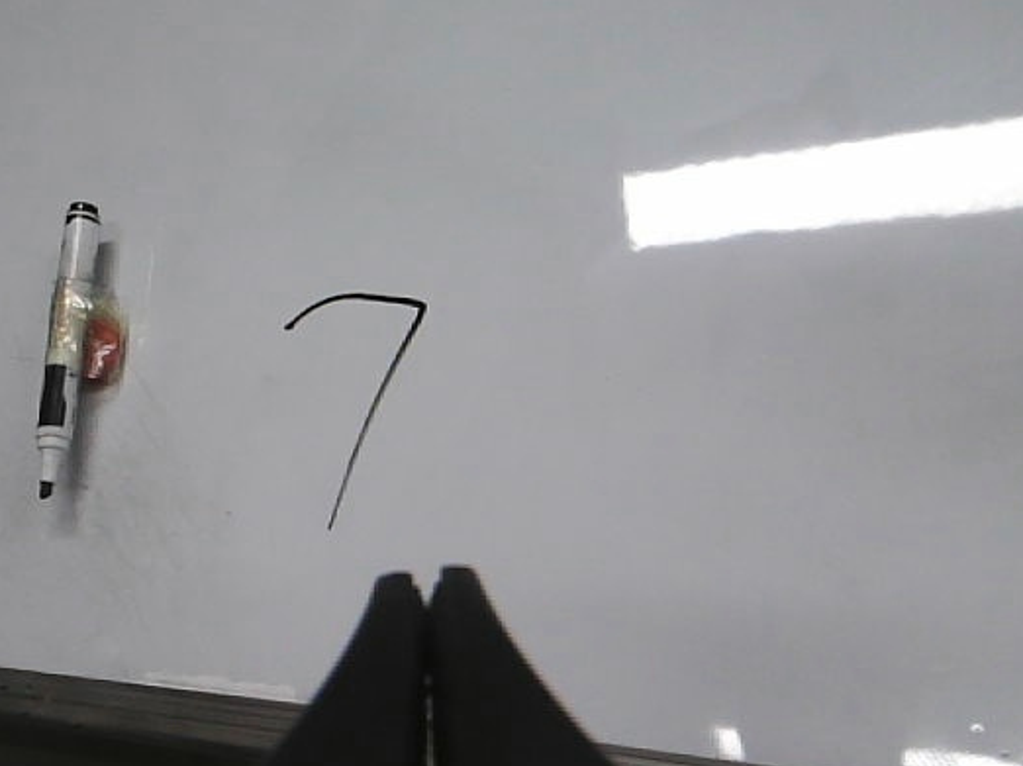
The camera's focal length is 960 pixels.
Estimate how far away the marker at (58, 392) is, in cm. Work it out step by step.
Physical span ≈ 13.7 cm
Edges: (45, 499), (84, 202)
Span in the image = √((84 − 45)² + (499 − 202)²) = 300 px
Depth = focal length × physical span ÷ span in the image = 960 × 13.7 ÷ 300 = 43.8 cm
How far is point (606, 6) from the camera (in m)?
0.39
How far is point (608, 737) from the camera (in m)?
0.31
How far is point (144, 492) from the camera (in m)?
0.41
